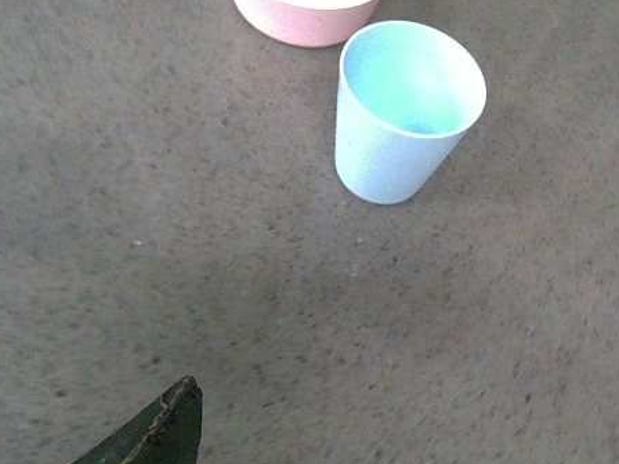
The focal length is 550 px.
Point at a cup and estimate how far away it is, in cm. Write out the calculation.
Pixel: (411, 83)
Edge pixels: (405, 199), (416, 24)
Apparent size = sqrt((416 - 405)^2 + (199 - 24)^2) = 175 px
Real size ≈ 9.7 cm
Distance from the camera = focal length * real size / apparent size = 550 * 9.7 / 175 = 30.5 cm
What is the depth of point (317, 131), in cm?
35.3
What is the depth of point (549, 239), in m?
0.36
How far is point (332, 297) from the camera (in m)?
0.30
